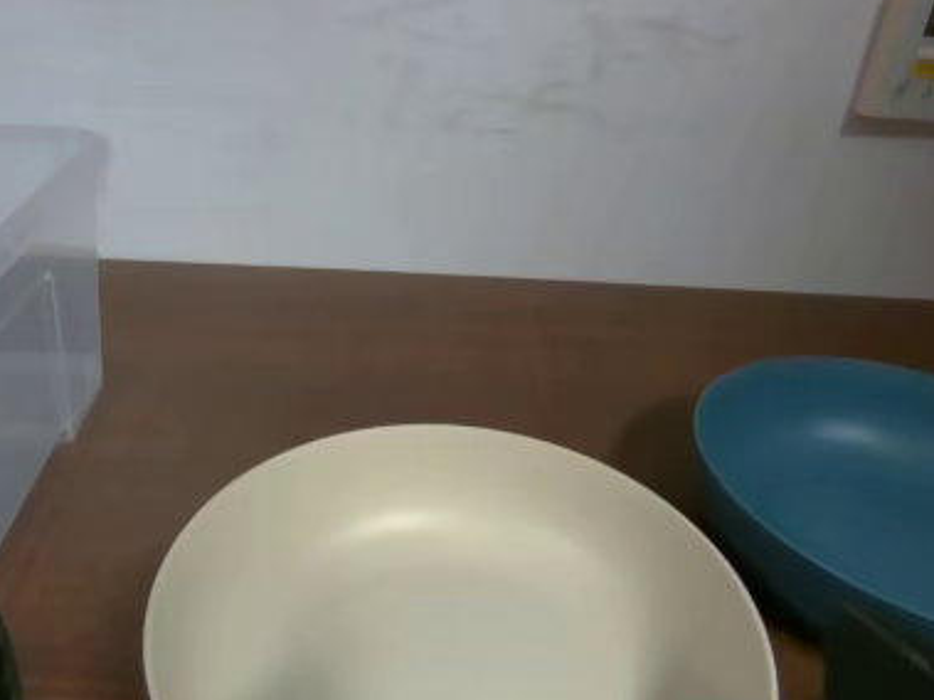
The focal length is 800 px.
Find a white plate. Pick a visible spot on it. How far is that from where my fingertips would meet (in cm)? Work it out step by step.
Where the fingertips would meet: pixel (400, 656), depth ≈ 9.5 cm
White plate: pixel (454, 632), depth ≈ 31.4 cm
Forward = object depth - fingertip depth = 31.4 - 9.5 = 21.9 cm
Right of the fingertips ≈ 2.1 cm
Down from the fingertips ≈ 7.1 cm
Distance = sqrt(forward^2 + right^2 + down^2) = sqrt(21.9^2 + 2.1^2 + 7.1^2) = 23.1 cm
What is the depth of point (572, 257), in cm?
62.0
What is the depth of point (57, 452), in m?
0.40
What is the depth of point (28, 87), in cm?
55.9
